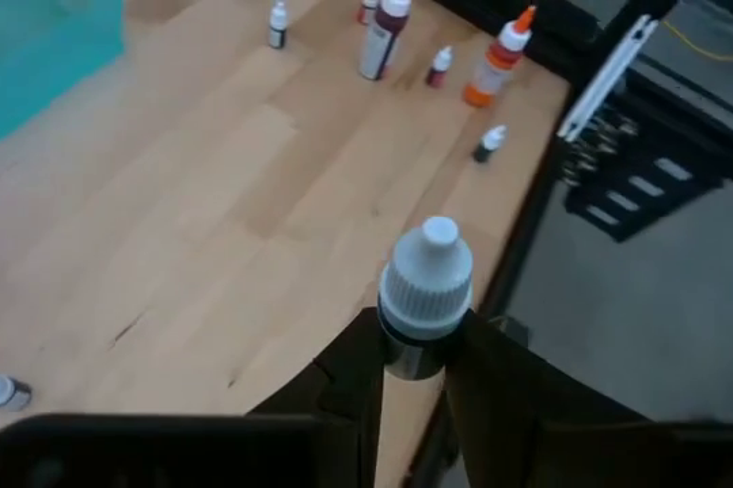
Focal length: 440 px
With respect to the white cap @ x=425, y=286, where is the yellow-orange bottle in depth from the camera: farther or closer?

farther

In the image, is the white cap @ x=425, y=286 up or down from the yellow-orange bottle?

down

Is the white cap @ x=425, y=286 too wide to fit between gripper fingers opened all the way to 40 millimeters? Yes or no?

no

